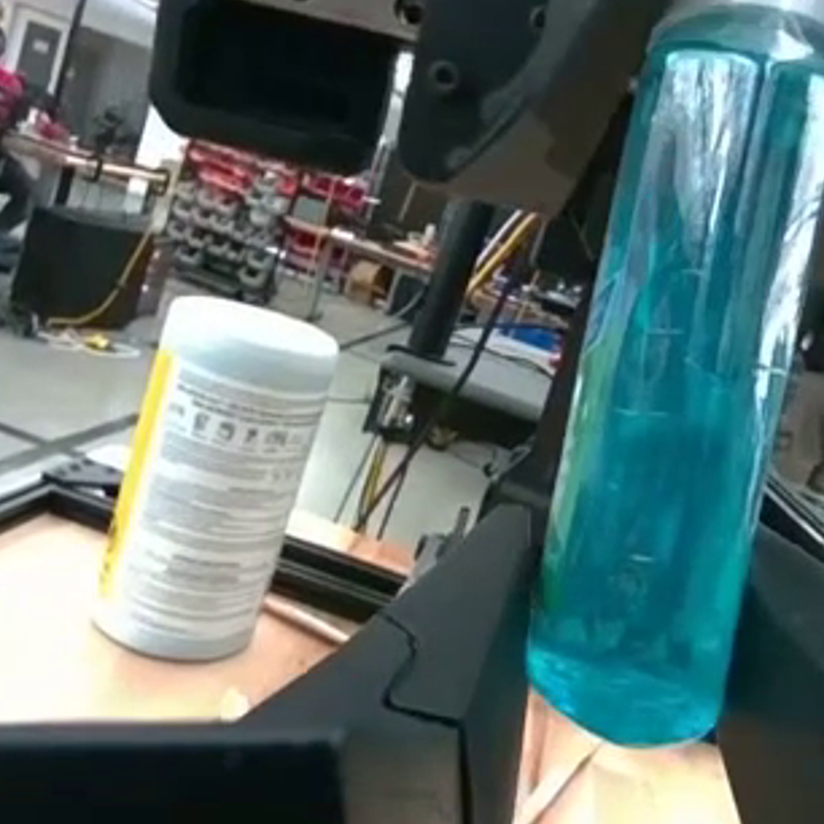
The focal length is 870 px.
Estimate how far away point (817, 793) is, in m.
0.07
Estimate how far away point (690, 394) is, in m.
0.08
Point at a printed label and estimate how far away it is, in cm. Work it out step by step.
Pixel: (222, 448)
Edges: (173, 633), (240, 383)
Apparent size = √((240 - 173)² + (633 - 383)²) = 259 px
Actual size ≈ 15.5 cm
Depth = focal length · actual size / apparent size = 870 · 15.5 / 259 = 52.1 cm
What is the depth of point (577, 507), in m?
0.09
